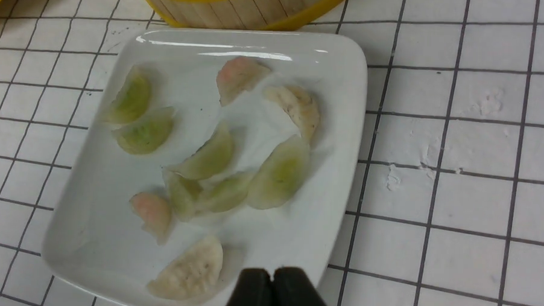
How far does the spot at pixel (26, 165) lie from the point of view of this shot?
50.4 cm.
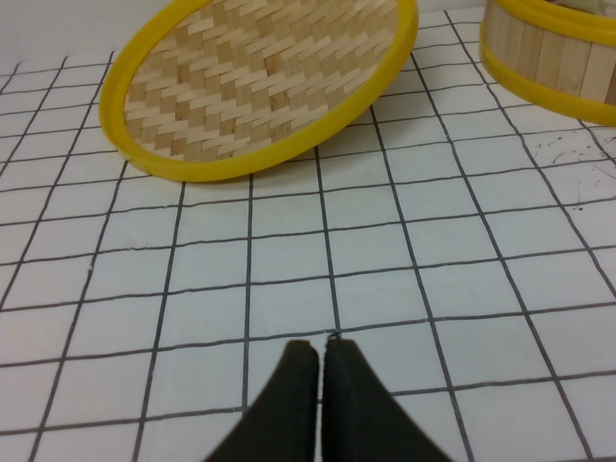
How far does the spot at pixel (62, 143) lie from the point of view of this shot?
46.1 cm.
